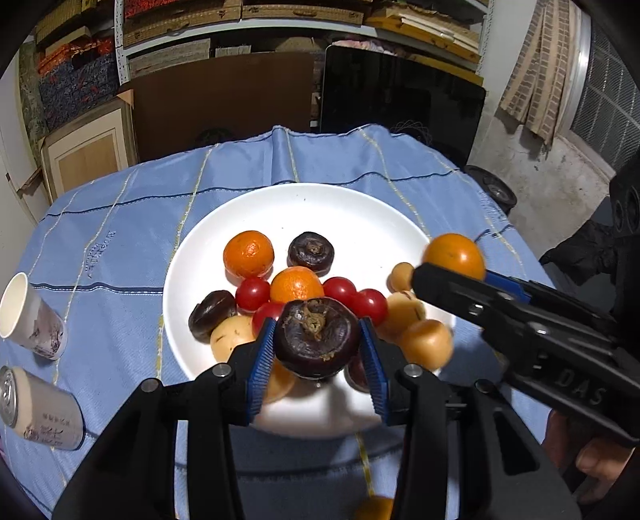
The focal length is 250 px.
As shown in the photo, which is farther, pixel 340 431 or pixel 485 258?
pixel 485 258

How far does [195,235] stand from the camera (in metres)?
0.22

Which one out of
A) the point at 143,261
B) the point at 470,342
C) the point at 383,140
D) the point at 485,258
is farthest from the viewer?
the point at 383,140

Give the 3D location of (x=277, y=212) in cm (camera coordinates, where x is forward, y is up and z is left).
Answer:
(27.6, 5.9, 4.5)

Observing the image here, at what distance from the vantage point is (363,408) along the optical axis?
0.505 feet

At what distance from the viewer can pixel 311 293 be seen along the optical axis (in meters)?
0.18

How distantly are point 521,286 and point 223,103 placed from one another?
1.17 meters

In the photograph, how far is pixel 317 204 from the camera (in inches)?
11.24

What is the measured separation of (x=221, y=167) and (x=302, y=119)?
85.8cm

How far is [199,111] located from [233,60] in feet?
0.90

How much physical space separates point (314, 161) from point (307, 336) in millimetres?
334

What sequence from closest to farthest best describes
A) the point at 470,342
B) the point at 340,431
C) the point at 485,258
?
the point at 340,431 → the point at 470,342 → the point at 485,258

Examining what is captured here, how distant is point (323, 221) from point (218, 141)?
987 mm

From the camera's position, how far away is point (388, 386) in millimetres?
72

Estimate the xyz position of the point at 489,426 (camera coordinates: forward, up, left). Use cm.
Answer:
(4.5, -4.6, -4.9)

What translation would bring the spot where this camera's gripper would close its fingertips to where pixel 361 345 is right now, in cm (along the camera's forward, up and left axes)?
(-2.3, -0.3, -2.1)

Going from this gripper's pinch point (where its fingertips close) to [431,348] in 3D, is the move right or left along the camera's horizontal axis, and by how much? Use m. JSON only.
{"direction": "right", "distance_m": 0.078}

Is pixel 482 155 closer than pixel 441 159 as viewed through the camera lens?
No

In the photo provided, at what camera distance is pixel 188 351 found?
0.15m

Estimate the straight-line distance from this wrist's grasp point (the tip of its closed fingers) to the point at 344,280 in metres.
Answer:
0.08

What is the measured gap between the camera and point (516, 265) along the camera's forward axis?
26.5 cm

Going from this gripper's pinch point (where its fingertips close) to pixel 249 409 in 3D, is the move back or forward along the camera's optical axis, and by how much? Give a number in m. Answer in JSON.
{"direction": "back", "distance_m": 0.065}

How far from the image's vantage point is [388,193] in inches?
13.39

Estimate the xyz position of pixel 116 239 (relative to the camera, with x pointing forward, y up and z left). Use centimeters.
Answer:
(25.1, 3.4, 27.2)

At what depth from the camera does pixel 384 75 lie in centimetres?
83.8

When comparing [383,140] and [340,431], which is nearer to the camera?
[340,431]

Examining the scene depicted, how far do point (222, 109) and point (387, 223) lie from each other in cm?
101.5
